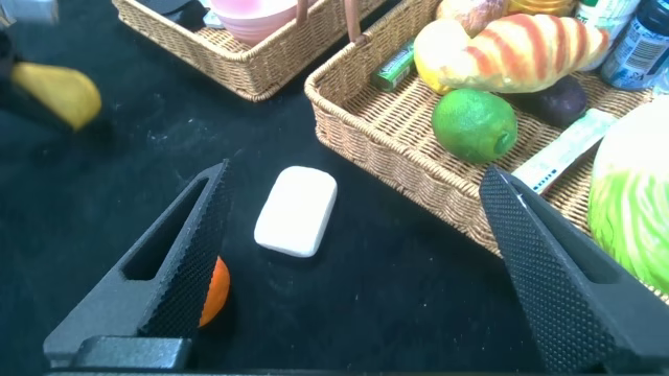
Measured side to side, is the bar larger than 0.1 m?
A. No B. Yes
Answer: A
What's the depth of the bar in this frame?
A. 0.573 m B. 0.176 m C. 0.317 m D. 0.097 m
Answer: C
